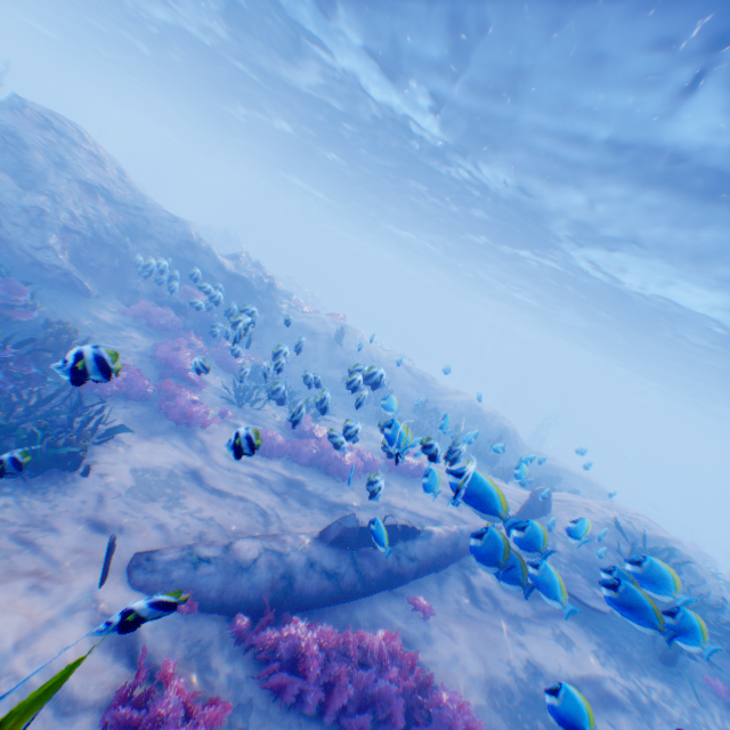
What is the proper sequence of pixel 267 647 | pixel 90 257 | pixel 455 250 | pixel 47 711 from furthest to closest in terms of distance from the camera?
pixel 455 250, pixel 90 257, pixel 267 647, pixel 47 711

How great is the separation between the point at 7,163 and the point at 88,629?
14062 mm

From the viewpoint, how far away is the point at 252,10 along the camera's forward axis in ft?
46.9

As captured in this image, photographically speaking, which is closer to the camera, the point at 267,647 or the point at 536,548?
the point at 536,548

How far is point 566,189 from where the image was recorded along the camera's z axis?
1466 cm

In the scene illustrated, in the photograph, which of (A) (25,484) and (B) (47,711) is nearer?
(B) (47,711)

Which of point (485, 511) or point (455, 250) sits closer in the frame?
point (485, 511)

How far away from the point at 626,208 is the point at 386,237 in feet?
107

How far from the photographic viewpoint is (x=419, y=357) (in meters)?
75.4

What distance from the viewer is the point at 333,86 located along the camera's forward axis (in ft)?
54.2

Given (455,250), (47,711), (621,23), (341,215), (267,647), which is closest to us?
(47,711)

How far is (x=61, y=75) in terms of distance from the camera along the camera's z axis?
58.3 m

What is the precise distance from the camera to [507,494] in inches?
476

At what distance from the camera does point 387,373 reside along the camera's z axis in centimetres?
1978

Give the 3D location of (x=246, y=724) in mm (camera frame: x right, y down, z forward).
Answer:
(-1429, 4356, 4418)

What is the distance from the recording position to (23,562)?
476 centimetres

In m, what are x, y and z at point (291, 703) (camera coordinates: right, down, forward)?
(-0.90, 4.16, 4.48)

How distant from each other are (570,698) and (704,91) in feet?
38.9

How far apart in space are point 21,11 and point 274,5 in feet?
129

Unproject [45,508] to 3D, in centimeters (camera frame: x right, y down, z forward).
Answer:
(-505, 226, 576)

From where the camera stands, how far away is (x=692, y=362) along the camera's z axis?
1075 inches

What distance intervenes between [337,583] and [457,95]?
1509 cm

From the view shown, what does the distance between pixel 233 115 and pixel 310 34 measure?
19.1m
